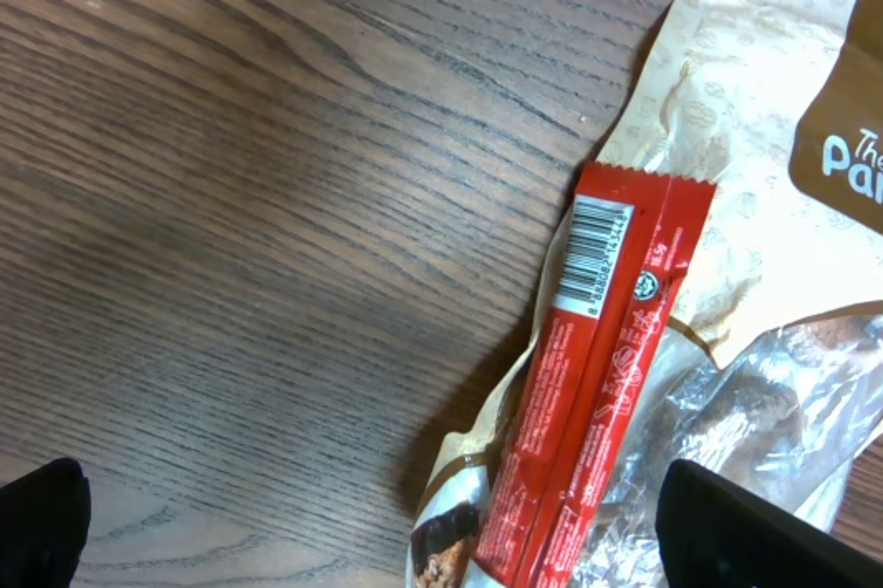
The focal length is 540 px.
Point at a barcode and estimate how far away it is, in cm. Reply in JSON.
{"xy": [602, 216], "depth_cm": 14.9}
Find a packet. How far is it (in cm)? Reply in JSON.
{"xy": [759, 116], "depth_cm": 13.9}
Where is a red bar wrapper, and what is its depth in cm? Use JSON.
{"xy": [623, 257], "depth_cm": 14.5}
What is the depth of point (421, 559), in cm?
16.1
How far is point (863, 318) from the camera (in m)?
0.148
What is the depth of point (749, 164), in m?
0.139
